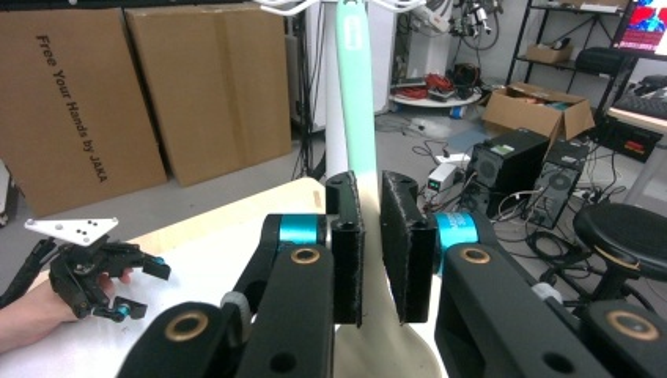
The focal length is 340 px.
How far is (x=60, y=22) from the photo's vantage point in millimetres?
1498

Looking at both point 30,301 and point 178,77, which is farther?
point 178,77

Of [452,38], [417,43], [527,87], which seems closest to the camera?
[527,87]

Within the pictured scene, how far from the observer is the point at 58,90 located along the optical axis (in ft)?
5.263

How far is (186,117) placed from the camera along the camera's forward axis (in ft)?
6.230

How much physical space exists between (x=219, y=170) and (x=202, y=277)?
1.717 m

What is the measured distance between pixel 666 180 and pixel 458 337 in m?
2.866

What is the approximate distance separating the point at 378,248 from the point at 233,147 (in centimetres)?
217.5

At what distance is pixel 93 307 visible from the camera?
419 millimetres

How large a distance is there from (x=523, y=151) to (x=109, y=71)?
2067 millimetres

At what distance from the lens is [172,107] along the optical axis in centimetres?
183.1

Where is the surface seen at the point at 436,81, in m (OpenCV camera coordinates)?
(0.913, -0.946, 3.010)

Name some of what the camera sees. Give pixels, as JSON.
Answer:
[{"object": "mint-green spatula", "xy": [354, 87]}]

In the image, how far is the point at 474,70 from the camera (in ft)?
10.589

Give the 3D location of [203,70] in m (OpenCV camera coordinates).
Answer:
(-0.695, -0.636, 1.831)

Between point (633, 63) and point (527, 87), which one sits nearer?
point (633, 63)

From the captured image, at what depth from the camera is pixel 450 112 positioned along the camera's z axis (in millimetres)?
3116

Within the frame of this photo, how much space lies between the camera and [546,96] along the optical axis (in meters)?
2.610
